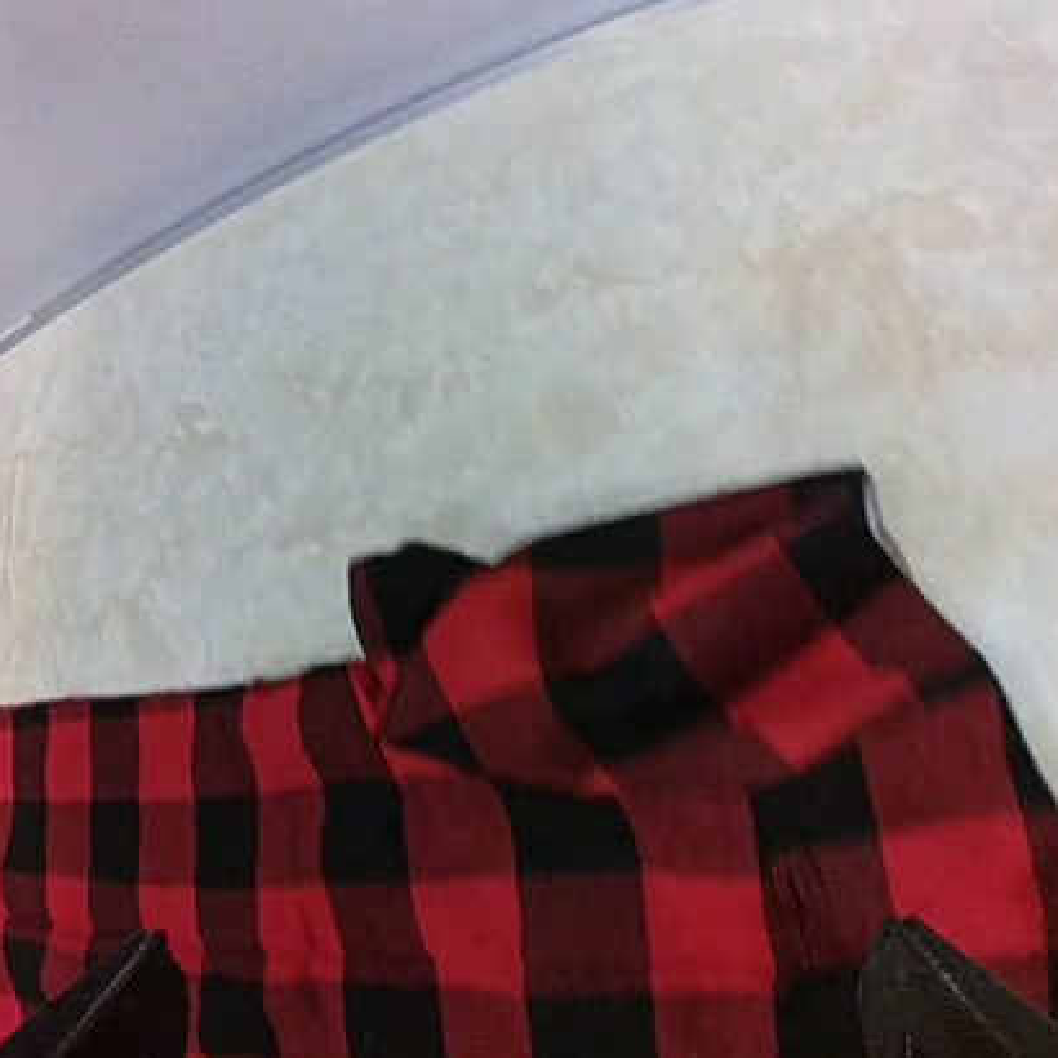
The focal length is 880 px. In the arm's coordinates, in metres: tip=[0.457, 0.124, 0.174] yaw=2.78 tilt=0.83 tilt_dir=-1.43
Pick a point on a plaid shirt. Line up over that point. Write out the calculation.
Plaid shirt: pixel (538, 878)
Where the gripper would land: (783, 852)
Offset right in the image ~ -0.078 m
Offset up in the image ~ -0.008 m
Image right, in the arm's axes = (cos(yaw), sin(yaw)) = (cos(2.78), sin(2.78)) = (-0.935, 0.354)
Image up, in the arm's axes = (-sin(yaw), cos(yaw)) = (-0.354, -0.935)
Move = offset right * image right + offset up * image up = -0.078 * (-0.935, 0.354) + (-0.008) * (-0.354, -0.935) = (0.076, -0.020) m
Target = tip + move = (0.457, 0.124) + (0.076, -0.020) = (0.533, 0.104) m
Distance to move = sqrt(0.076**2 + (-0.020)**2) = 0.079 m
Lined up already (within 0.02 m)? 0.079 >= 0.02, so no
